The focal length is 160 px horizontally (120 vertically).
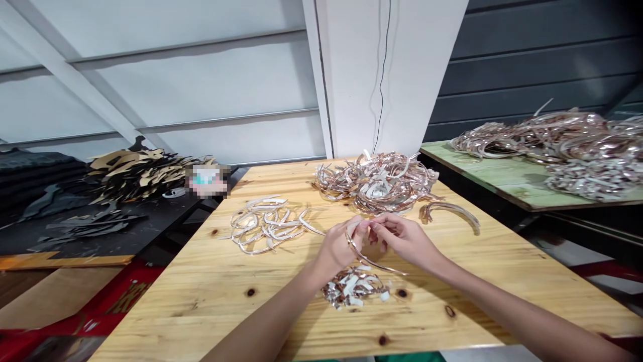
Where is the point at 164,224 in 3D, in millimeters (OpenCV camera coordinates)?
(-460, 168, 459)

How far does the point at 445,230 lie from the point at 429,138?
36.93 inches

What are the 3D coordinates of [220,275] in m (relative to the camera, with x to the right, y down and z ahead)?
(-0.211, 0.257, 0.325)

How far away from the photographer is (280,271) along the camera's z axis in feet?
1.054

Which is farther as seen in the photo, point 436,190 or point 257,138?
point 257,138

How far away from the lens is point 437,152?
0.724 m

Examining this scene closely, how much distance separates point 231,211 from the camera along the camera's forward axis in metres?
0.515

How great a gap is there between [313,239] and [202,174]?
24.14 inches

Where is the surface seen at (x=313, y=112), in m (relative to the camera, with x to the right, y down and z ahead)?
(-0.041, -0.397, 0.681)

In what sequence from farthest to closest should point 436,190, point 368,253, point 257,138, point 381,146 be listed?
point 257,138 → point 381,146 → point 436,190 → point 368,253

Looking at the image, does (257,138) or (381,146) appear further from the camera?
(257,138)

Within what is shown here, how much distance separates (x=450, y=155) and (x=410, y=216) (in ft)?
1.642

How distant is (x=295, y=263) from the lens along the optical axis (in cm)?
33.5

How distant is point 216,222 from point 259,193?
0.185 metres

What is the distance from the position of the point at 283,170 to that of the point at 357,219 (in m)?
0.562

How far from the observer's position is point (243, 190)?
0.642 m

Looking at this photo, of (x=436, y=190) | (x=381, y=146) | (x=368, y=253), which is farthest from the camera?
(x=381, y=146)

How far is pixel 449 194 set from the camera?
0.485m

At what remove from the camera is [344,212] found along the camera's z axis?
1.502 feet

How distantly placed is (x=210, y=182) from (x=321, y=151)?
21.03 inches

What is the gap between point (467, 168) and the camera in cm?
57.8

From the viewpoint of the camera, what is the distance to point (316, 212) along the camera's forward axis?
18.46 inches
